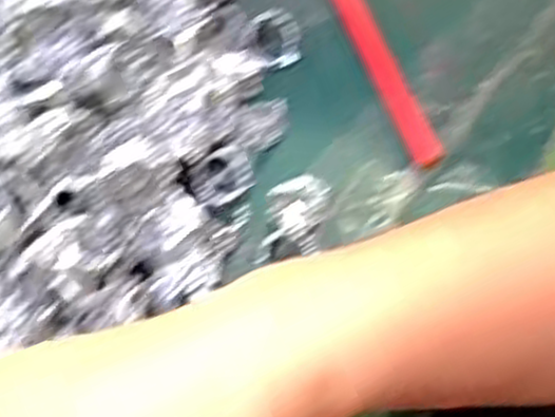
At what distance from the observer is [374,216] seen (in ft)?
1.124

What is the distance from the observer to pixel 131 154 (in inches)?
12.10

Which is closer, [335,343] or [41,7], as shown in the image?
[335,343]

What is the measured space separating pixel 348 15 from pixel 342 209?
10.0 centimetres

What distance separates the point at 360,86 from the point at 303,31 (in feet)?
0.129

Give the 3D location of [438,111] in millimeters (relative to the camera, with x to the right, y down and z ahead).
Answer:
(71, -42, 368)

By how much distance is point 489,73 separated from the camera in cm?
38.1

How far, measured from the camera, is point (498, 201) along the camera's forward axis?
25.2 cm

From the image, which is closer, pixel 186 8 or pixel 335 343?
pixel 335 343

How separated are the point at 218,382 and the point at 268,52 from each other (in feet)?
0.700

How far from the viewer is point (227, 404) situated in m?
0.202

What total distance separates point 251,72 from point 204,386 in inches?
7.58

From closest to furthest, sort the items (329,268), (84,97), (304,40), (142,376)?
(142,376) → (329,268) → (84,97) → (304,40)

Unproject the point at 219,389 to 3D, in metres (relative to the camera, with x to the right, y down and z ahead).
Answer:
(-0.014, 0.045, 0.203)

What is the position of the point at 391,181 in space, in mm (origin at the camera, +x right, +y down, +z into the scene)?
(49, -11, 355)

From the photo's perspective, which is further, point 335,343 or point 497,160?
point 497,160

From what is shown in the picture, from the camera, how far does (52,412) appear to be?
7.31 inches

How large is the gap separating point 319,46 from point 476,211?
0.165m

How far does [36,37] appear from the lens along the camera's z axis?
323 mm

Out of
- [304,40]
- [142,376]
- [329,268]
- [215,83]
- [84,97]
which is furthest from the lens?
[304,40]

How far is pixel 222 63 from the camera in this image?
0.358 metres

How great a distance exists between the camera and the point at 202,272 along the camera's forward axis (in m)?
0.314
